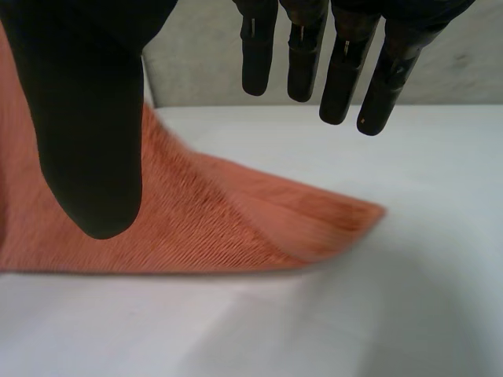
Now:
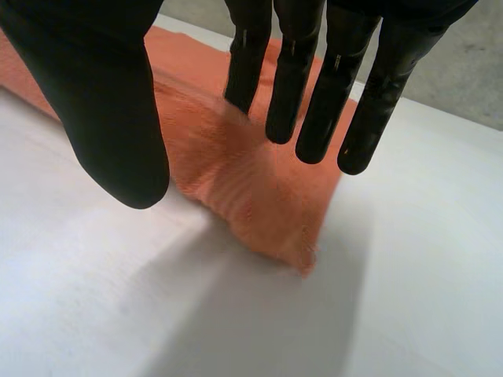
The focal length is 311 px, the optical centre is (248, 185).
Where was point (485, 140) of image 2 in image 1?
out of view
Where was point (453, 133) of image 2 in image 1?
out of view
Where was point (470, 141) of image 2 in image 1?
out of view
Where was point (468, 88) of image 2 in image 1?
out of view
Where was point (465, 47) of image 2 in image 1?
out of view
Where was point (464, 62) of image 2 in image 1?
out of view
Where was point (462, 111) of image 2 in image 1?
out of view
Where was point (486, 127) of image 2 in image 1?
out of view
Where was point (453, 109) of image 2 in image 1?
out of view
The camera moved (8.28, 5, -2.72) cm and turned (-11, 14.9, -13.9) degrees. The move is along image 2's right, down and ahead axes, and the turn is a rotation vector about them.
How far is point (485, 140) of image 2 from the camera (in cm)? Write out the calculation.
In image 1: out of view, so can't triangulate
Depth by eye ≈ 46.7 cm
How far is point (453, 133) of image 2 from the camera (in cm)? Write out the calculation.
In image 1: out of view, so can't triangulate
Depth by eye ≈ 45.9 cm
